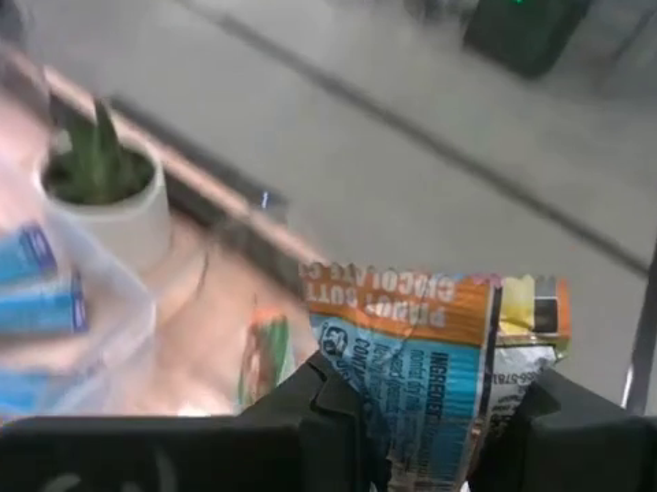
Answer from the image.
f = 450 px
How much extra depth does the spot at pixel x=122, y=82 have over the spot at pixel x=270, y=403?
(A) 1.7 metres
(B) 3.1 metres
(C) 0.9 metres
(A) 1.7 metres

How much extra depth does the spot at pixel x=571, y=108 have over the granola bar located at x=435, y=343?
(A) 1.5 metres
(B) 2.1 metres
(B) 2.1 metres

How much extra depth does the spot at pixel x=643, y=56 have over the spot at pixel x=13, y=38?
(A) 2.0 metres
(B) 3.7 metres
(A) 2.0 metres

